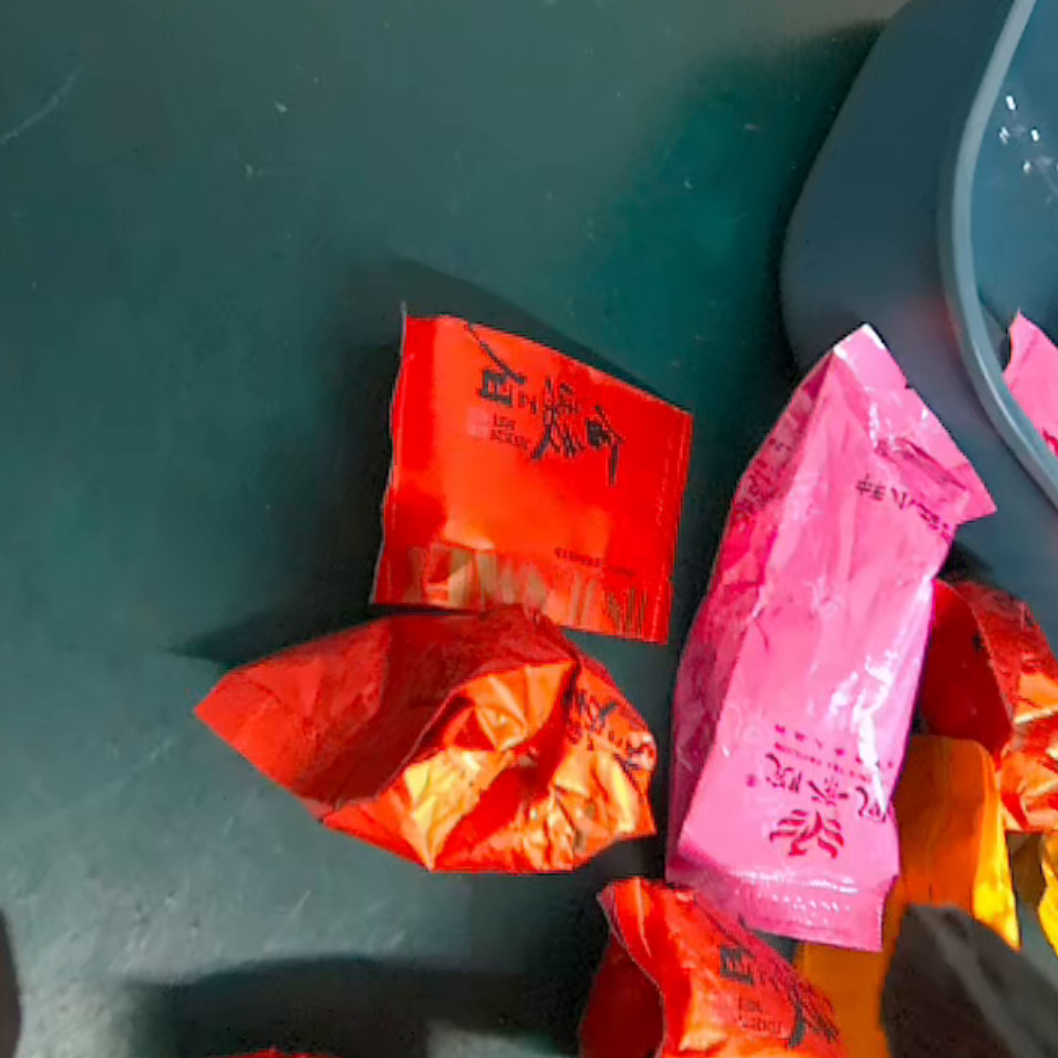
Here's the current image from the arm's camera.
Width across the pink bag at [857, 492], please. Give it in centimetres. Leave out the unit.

4.7

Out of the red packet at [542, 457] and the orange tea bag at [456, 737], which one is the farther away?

red packet

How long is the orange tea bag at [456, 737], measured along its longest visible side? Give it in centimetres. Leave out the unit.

7.6

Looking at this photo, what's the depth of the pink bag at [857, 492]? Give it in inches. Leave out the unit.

9.4

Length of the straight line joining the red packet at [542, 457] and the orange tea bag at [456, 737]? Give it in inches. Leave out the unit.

2.6

